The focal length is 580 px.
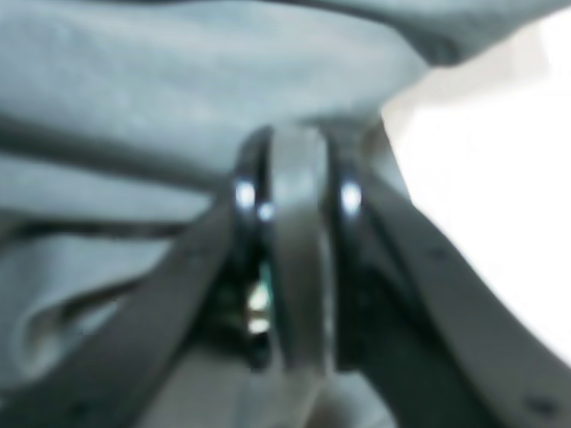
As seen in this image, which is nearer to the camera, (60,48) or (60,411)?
(60,411)

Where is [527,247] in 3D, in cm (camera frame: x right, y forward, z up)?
(10.4, 24.0, -1.4)

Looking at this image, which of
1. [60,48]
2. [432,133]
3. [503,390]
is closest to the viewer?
[503,390]

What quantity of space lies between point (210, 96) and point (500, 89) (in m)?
0.130

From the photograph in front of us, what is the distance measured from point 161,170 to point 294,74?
0.050 meters

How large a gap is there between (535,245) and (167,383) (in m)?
0.215

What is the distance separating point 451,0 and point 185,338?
0.171 meters

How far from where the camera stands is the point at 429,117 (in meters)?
0.225

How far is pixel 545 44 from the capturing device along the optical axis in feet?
0.785

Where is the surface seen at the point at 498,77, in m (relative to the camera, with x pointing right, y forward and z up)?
(0.089, 0.234, 0.057)

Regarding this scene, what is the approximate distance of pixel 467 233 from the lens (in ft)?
0.762

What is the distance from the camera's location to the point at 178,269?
8.3 centimetres

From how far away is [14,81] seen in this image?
15.5cm

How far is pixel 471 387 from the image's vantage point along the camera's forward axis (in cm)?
5.9

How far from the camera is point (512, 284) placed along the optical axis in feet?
0.782

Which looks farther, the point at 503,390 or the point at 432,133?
the point at 432,133

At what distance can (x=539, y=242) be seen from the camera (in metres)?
0.242

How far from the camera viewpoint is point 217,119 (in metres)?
0.170

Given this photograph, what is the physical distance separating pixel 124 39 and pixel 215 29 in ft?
0.087

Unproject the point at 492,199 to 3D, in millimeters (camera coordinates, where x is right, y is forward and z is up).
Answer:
(87, 235, 6)

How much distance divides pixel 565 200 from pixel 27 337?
0.703 feet

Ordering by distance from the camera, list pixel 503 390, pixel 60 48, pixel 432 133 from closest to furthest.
1. pixel 503 390
2. pixel 60 48
3. pixel 432 133
